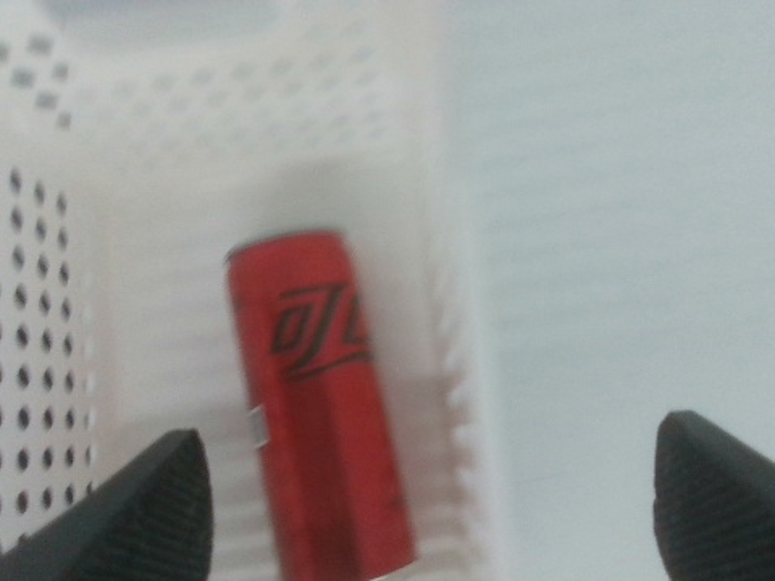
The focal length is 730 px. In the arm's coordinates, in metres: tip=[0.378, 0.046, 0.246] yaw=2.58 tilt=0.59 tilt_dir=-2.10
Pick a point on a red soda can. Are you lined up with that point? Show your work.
Red soda can: at (338, 502)
Where the gripper would land: (440, 466)
Error right in the picture: about -0.036 m
Error up in the picture: about -0.010 m
Picture right, in the arm's axes = (cos(yaw), sin(yaw)) = (cos(2.58), sin(2.58)) = (-0.846, 0.533)
Picture up, in the arm's axes = (-sin(yaw), cos(yaw)) = (-0.533, -0.846)
Move = error right * picture right + error up * picture up = -0.036 * (-0.846, 0.533) + (-0.010) * (-0.533, -0.846) = (0.036, -0.011) m
Goal = tip + move = (0.378, 0.046) + (0.036, -0.011) = (0.414, 0.035) m
Distance to move = sqrt(0.036^2 + (-0.011)^2) = 0.038 m
Lined up (within 0.02 m)? 0.038 >= 0.02, so no
